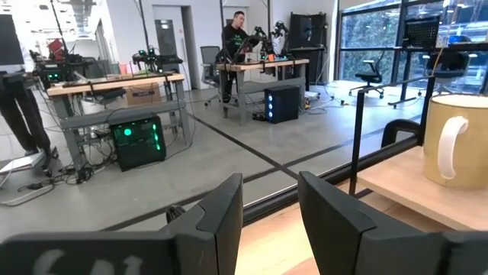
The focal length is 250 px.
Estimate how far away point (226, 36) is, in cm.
328.0
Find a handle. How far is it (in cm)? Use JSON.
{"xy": [456, 124], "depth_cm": 29.9}
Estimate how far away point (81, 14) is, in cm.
374.7
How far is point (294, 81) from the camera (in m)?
3.59
